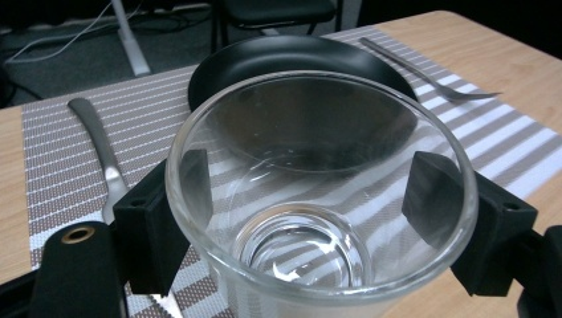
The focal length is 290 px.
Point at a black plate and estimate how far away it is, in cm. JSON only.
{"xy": [263, 56], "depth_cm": 31.9}
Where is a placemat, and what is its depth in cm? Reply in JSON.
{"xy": [512, 146], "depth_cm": 27.4}
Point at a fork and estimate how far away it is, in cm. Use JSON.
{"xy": [453, 96], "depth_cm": 32.3}
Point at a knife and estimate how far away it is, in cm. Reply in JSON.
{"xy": [81, 105], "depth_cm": 26.2}
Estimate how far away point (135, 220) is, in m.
0.065
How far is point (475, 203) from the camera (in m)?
0.069
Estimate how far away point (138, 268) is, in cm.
7.0
